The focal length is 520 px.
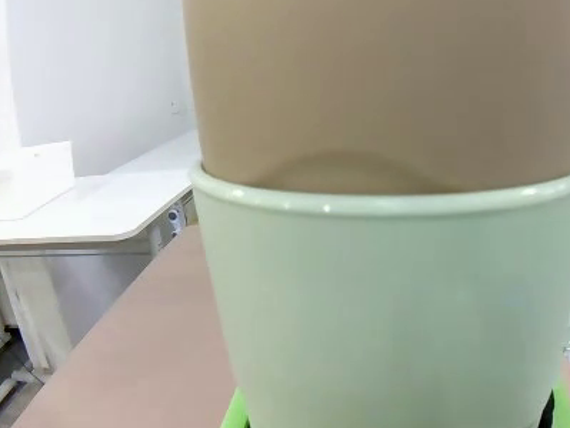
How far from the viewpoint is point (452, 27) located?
0.202 feet

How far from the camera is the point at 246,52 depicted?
2.80 inches

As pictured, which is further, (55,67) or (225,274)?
(55,67)

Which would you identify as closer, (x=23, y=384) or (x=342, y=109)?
(x=342, y=109)

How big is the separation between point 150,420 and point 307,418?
0.455 metres

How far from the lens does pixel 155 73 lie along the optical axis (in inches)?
122.55

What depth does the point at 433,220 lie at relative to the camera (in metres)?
0.068

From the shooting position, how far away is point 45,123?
1.972 metres

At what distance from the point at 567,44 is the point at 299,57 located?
0.131ft

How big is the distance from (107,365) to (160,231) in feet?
2.375

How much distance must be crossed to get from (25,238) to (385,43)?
125.1 cm

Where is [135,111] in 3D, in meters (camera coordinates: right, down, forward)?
(-0.855, -0.577, 2.822)

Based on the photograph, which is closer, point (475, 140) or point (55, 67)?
point (475, 140)

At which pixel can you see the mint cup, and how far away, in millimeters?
(393, 340), 75 millimeters

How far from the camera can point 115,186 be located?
1536mm

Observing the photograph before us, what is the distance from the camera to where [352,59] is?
2.56 inches

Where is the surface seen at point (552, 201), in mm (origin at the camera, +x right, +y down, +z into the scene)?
(39, -2, 70)

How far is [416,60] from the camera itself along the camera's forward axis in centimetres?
6.3
